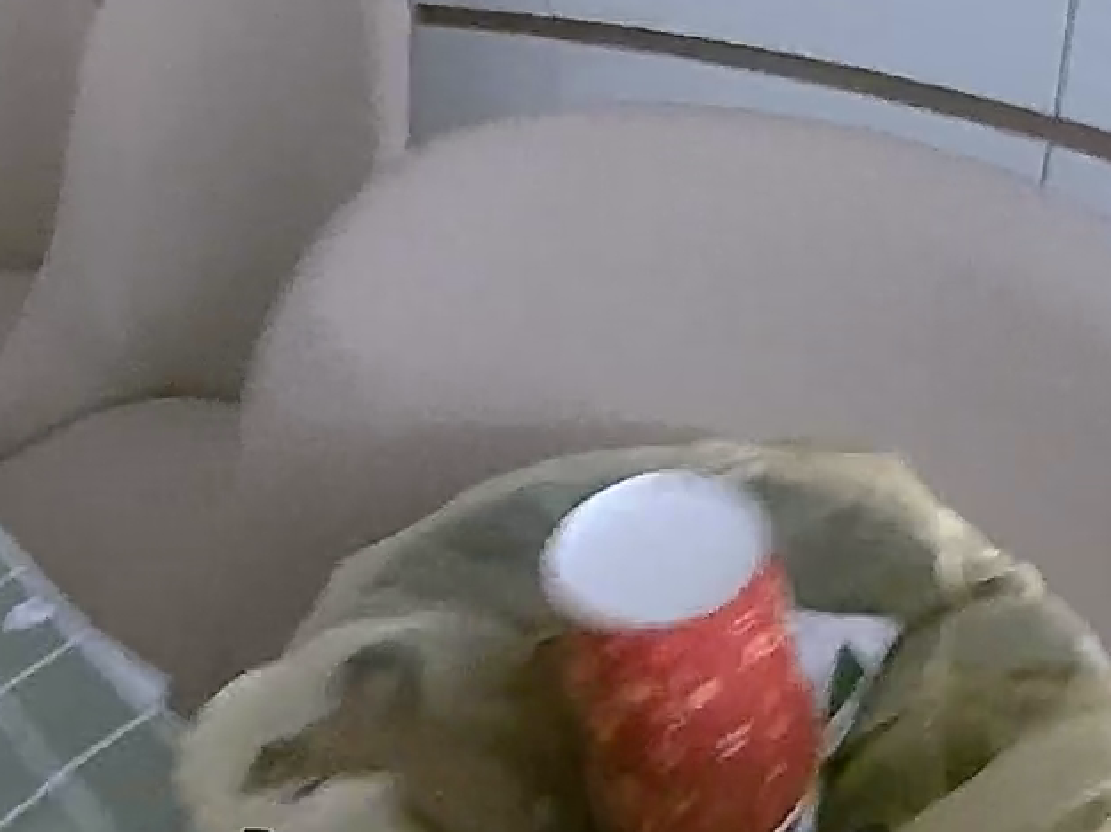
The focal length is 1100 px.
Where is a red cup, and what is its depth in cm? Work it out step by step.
Pixel: (663, 575)
Endpoints: (569, 692), (791, 641)
Span in the image = √((791 - 569)² + (692 - 641)²) = 228 px
True span ≈ 5.4 cm
Depth = focal length × true span / span in the image = 1100 × 5.4 / 228 = 26.1 cm
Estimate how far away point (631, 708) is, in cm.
25.3
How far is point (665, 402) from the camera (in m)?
0.358
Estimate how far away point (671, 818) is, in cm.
27.2
